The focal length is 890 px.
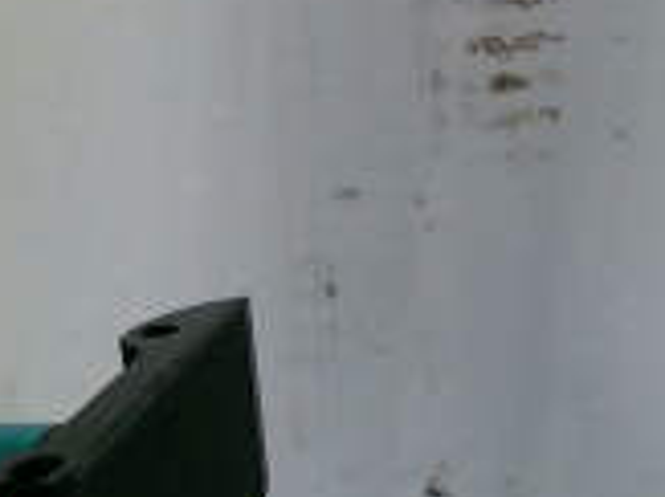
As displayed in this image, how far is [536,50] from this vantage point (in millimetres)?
263

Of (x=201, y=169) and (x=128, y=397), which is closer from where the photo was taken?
(x=128, y=397)

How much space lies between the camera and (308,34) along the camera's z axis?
28.4 centimetres

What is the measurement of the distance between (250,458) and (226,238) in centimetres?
19.6

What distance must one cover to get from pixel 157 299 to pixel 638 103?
0.169 meters

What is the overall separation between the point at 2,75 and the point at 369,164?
0.123 metres

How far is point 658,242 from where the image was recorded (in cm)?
26.0

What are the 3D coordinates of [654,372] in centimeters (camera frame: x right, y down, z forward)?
(10.2, 3.9, 26.6)

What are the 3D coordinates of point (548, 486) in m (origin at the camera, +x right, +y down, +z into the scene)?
(0.071, 0.079, 0.283)

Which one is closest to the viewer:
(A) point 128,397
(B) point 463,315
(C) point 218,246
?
(A) point 128,397

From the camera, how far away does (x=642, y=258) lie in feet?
0.861

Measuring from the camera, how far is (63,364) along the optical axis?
12.95 inches

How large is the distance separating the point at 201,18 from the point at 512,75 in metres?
0.097

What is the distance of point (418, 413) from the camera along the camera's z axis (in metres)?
0.293

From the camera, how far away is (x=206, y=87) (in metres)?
0.297

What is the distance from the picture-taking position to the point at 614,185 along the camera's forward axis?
26.2 centimetres

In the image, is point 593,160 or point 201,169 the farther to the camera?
point 201,169
